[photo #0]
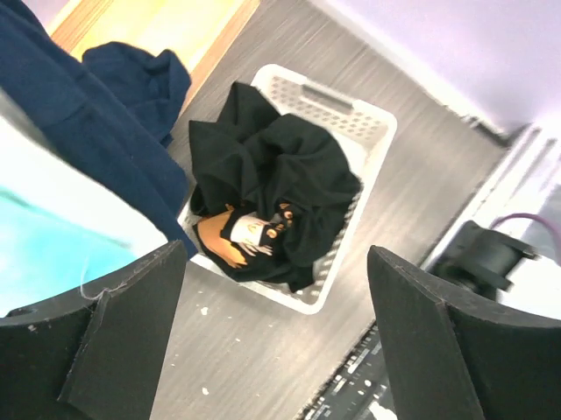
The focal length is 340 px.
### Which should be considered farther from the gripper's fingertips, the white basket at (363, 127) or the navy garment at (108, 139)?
the white basket

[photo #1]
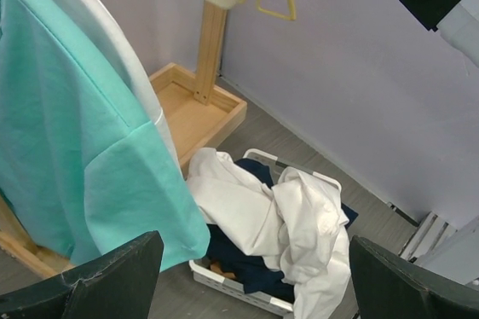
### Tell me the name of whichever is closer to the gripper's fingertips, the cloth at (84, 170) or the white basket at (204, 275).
the cloth

